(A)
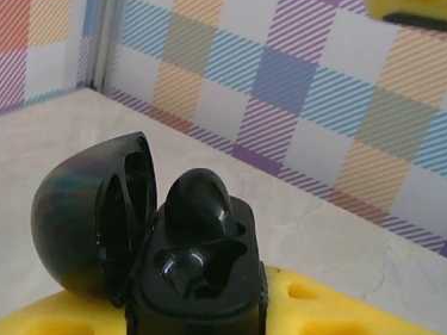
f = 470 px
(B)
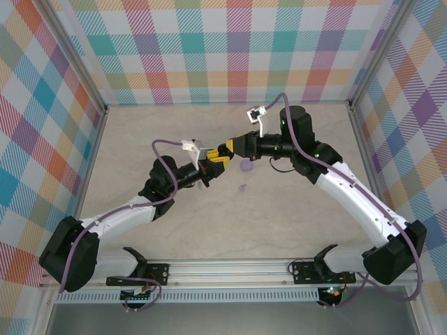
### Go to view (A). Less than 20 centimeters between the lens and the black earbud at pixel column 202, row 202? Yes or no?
Yes

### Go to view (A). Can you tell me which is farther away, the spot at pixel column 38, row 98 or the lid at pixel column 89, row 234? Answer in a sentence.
Seen from the camera, of the spot at pixel column 38, row 98 and the lid at pixel column 89, row 234 the further one is the spot at pixel column 38, row 98.

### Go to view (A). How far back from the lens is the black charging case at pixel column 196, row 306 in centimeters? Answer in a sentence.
Looking through the camera, the black charging case at pixel column 196, row 306 is about 6.7 centimeters away.

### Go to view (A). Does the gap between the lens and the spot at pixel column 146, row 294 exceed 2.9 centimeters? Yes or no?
Yes

